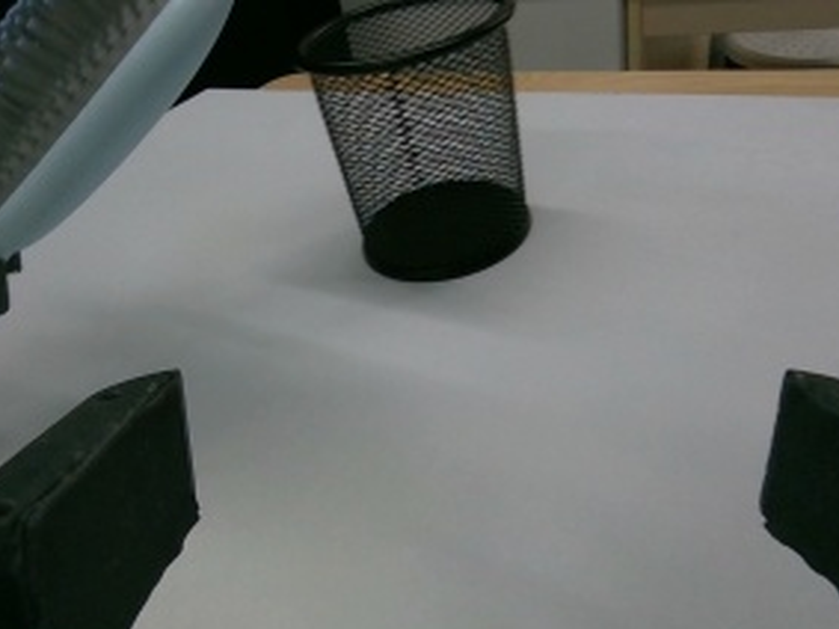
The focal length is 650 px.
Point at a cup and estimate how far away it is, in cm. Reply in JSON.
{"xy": [428, 140], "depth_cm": 24.6}
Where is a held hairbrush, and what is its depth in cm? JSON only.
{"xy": [37, 164], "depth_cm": 20.0}
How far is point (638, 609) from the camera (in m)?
0.158
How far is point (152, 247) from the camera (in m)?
0.375
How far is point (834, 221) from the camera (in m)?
0.257
